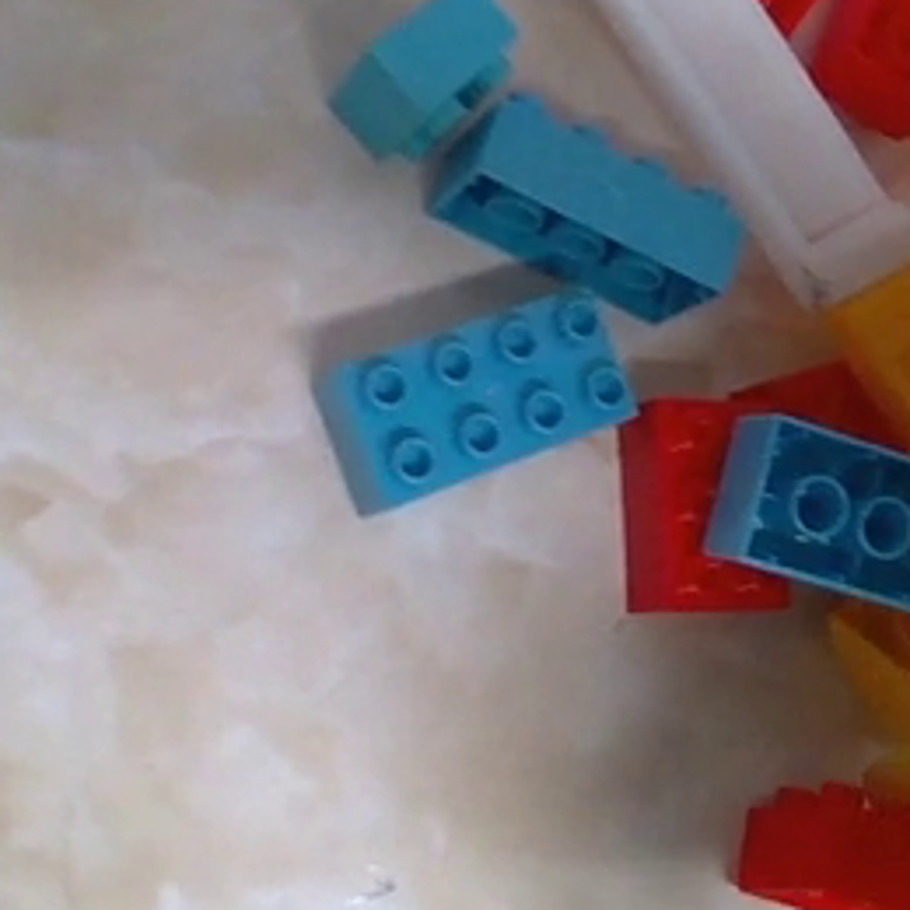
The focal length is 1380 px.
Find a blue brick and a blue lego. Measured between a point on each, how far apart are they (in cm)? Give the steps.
Blue brick: pixel (428, 414), depth ≈ 29.0 cm
Blue lego: pixel (817, 509), depth ≈ 29.4 cm
Gap across the image ≈ 8.6 cm
Depth gap = 29.4 - 29.0 = 0.4 cm
Distance = √(gap across the image² + depth gap²) = √(8.6² + 0.4²) = 8.6 cm
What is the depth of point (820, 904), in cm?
30.1
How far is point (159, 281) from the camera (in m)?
0.30
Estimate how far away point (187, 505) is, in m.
0.29
